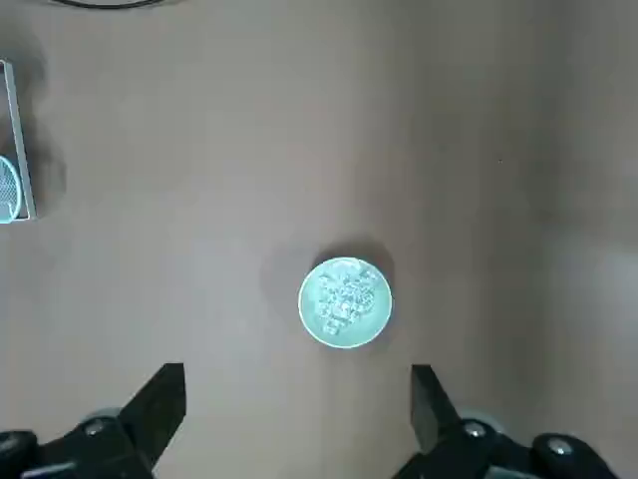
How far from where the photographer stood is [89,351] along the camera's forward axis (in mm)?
617

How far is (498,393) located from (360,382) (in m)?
0.23

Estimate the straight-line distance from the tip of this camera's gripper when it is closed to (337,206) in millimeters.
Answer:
451

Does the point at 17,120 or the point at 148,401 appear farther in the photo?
the point at 17,120

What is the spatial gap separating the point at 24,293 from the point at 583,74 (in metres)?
0.92

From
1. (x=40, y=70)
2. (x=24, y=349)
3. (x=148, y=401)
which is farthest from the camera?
(x=24, y=349)

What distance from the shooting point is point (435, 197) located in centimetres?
59.1

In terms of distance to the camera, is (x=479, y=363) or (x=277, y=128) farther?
(x=479, y=363)

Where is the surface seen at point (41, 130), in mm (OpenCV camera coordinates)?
(-420, -173, 576)

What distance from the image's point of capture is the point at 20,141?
1.871 feet

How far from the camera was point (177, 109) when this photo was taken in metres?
0.57

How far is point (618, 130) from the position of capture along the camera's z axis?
581mm

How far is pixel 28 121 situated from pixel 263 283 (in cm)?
42.8

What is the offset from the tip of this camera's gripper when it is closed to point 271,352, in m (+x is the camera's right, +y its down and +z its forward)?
(-0.070, 0.121, 0.462)

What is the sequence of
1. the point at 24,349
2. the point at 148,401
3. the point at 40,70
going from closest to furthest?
1. the point at 148,401
2. the point at 40,70
3. the point at 24,349

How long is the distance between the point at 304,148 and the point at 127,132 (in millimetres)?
268

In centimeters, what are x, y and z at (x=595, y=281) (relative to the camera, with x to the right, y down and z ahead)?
(43.5, 5.8, 60.6)

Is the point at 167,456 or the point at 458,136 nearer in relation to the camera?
the point at 458,136

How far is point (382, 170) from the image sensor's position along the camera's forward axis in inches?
23.09

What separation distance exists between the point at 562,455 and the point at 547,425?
0.68 m

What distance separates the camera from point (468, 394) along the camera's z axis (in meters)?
0.63

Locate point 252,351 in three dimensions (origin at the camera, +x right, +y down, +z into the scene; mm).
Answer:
(-109, 170, 618)

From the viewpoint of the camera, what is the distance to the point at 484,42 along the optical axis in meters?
0.57

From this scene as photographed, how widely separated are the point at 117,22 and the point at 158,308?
1.412 ft

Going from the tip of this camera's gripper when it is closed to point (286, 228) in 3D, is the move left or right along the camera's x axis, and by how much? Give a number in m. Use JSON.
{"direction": "left", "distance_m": 0.044}

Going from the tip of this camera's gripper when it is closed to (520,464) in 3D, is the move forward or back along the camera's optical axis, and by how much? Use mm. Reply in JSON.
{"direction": "back", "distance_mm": 65}

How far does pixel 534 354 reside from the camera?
24.35 inches
